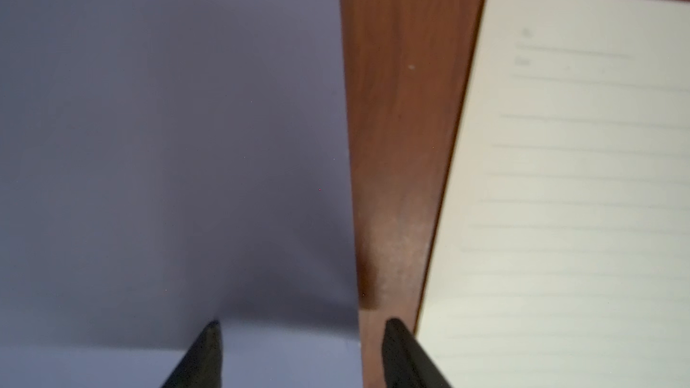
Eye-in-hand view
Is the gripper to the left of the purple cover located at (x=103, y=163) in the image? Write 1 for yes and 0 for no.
0

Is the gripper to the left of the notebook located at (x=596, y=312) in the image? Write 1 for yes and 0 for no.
1

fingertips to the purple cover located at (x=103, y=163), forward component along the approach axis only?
About 1.0 cm

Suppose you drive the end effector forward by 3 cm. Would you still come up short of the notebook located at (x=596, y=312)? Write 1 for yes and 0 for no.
0

